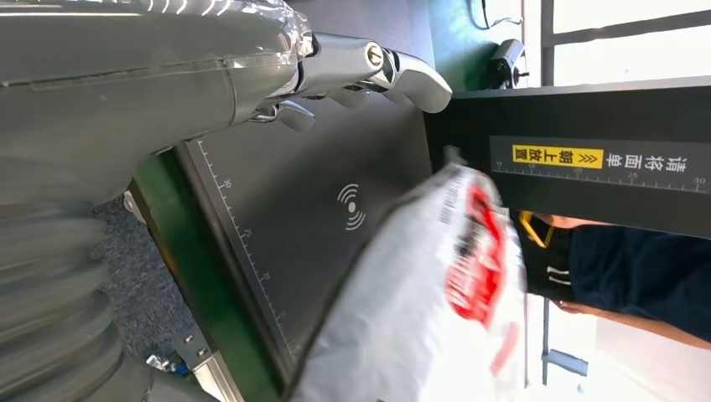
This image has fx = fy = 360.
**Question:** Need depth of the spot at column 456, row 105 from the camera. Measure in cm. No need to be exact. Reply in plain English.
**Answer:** The spot at column 456, row 105 is at a depth of 43 cm.

